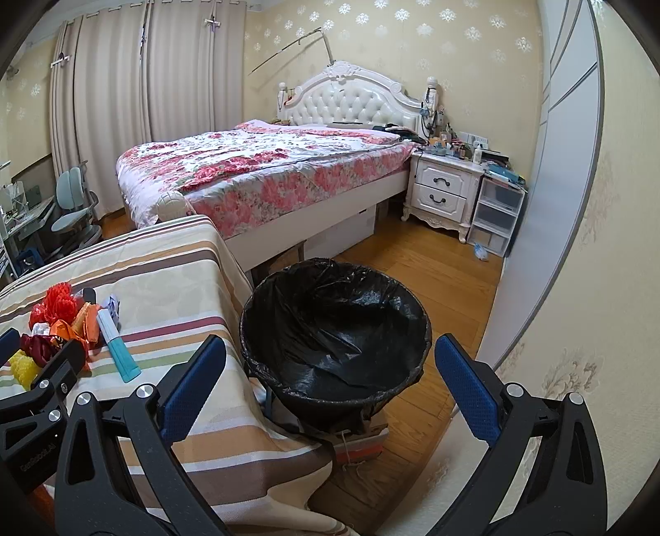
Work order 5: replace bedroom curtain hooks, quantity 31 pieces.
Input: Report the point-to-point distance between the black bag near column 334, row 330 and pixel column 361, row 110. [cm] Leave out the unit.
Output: 224.3
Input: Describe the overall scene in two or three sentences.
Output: A bedroom with a wooden floor holds a bed with a white tufted headboard and pink-and-red floral bedding, next to a white nightstand. In the foreground, a bin with a black liner stands beside a surface draped in striped cloth, on which a pile of small colorful items rests. Dark gripper fingers with blue pads reach in from the bottom of the view.
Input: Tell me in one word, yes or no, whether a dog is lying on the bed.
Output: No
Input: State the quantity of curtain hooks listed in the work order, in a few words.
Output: 31 pieces
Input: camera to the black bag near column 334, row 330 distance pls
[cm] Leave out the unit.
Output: 45.2
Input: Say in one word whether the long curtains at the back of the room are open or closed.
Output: Closed
